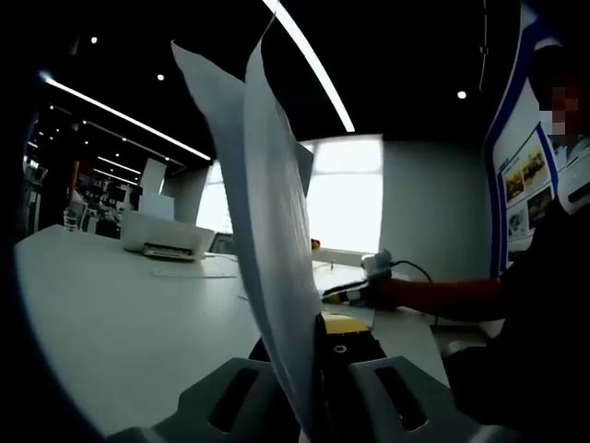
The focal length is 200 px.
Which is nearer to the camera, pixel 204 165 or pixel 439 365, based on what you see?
pixel 439 365

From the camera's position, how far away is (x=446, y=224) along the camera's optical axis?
6.518 feet

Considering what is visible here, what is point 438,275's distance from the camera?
191.4 cm

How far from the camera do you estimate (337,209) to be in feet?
8.87

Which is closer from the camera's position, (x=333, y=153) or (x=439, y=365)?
(x=439, y=365)

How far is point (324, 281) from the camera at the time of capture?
2.748ft

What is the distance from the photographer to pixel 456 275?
1.80 m

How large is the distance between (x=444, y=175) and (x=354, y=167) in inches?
52.08

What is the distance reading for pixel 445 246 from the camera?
6.372 feet

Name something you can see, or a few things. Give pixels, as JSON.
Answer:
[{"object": "table", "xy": [120, 323]}]

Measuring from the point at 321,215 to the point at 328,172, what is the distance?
0.68 metres

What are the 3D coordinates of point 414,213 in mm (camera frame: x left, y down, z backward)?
(-1312, -103, -2212)

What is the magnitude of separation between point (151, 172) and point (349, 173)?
5107mm

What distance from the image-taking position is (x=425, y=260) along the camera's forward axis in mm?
2032

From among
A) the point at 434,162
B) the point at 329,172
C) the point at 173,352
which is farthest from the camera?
the point at 329,172

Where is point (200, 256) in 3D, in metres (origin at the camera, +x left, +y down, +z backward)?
(0.500, 0.156, -0.774)

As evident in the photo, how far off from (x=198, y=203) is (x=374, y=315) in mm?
4817

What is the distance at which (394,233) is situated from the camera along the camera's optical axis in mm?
2289
